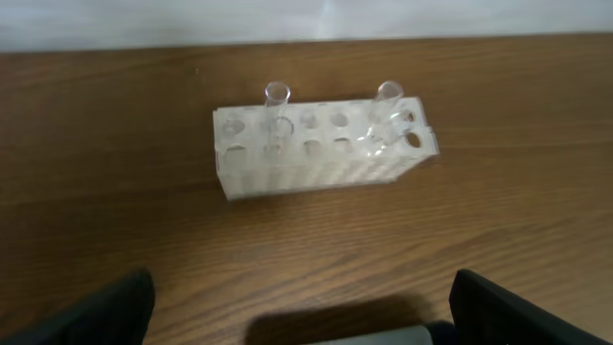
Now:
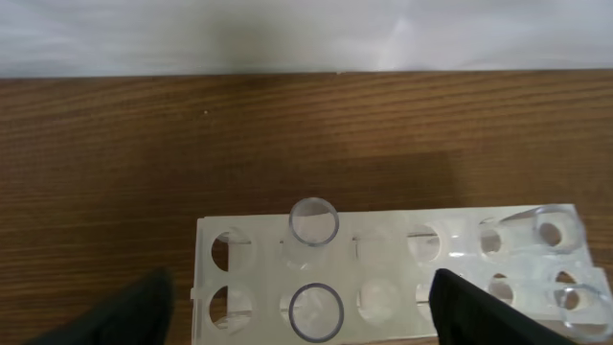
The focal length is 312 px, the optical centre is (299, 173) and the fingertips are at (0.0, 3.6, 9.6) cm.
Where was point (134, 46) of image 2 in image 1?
[139, 23]
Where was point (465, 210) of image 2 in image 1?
[362, 101]
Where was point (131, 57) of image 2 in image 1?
[134, 33]
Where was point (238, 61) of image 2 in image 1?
[215, 35]
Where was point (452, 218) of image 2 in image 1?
[354, 106]
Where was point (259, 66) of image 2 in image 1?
[231, 38]
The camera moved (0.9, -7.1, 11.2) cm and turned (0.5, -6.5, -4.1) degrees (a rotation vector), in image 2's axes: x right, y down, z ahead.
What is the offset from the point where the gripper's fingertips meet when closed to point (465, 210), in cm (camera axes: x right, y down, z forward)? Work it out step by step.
In image 1: (362, 101)
Lens distortion: small
Corrected for the turn = (362, 101) rotated by (-0.5, 6.5, 4.1) degrees = (405, 108)
Parallax in y = 108 - 210 = -102 px
Pixels from centre = 108 - 173 = -65 px
Depth = (focal length * move down - pixels from centre * move ahead) / parallax = (312 * (-7.1) - (-65) * 11.2) / (-102) = (-2215.2 - (-728)) / (-102) = -1487.2 / (-102) = 14.6 cm
Right of the camera = (x - centre x) * depth / focal length = (465 - 299) * 14.6 / 312 = 7.8 cm
Down from the camera = (y - centre y) * depth / focal length = (210 - 173) * 14.6 / 312 = 1.7 cm
From the fingertips = (right, down, depth) - fingertips = (7.8, 1.7, 14.6) - (0.0, 3.6, 9.6) = (7.8, -1.9, 5.0) cm
If I closed now, would that point be between the fingertips? no
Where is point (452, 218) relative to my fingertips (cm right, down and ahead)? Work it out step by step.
In image 1: (354, 106)
Lens distortion: small
Corrected for the turn = (354, 106) rotated by (-0.5, 6.5, 4.1) degrees = (396, 113)
Parallax in y = 113 - 218 = -105 px
Pixels from centre = 113 - 173 = -60 px
Depth = (focal length * move down - pixels from centre * move ahead) / parallax = (312 * (-7.1) - (-60) * 11.2) / (-105) = (-2215.2 - (-672)) / (-105) = -1543.2 / (-105) = 14.7 cm
Right of the camera = (x - centre x) * depth / focal length = (452 - 299) * 14.7 / 312 = 7.2 cm
Down from the camera = (y - centre y) * depth / focal length = (218 - 173) * 14.7 / 312 = 2.1 cm
From the fingertips = (right, down, depth) - fingertips = (7.2, 2.1, 14.7) - (0.0, 3.6, 9.6) = (7.2, -1.5, 5.1) cm
If I closed now, would that point be between the fingertips? no
